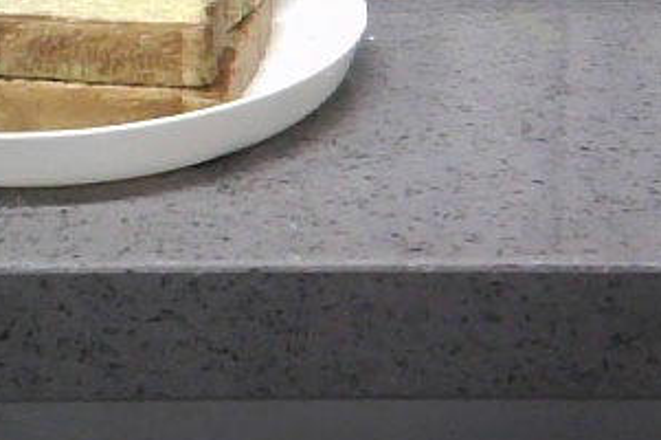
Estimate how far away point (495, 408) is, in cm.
30.0
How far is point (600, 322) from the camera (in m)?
0.26
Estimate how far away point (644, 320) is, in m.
0.26
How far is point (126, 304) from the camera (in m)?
0.26
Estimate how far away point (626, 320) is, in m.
0.26
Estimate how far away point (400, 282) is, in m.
0.26
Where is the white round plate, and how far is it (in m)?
(317, 25), 0.398 m
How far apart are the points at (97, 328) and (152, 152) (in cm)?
4.8
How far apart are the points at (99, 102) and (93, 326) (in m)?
0.07
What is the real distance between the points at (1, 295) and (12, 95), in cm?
6.5
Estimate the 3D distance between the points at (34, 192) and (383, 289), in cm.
9.8
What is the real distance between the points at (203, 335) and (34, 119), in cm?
8.4
